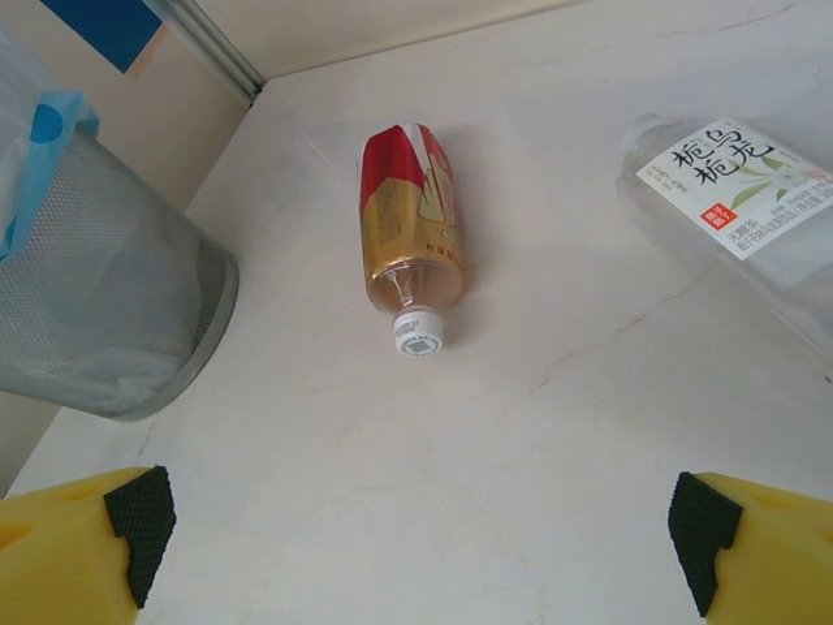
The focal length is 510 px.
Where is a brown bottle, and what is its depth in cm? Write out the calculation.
Position in the image: (409, 214)
Opposite edges: (363, 244), (458, 235)
Apparent span = √((458 − 363)² + (244 − 235)²) = 95 px
True span ≈ 6.5 cm
Distance = focal length × true span ÷ apparent span = 510 × 6.5 ÷ 95 = 34.9 cm
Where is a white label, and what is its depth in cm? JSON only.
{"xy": [738, 185], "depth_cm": 24.3}
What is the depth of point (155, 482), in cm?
9.1
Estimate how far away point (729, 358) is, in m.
0.256
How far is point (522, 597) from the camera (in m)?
0.252
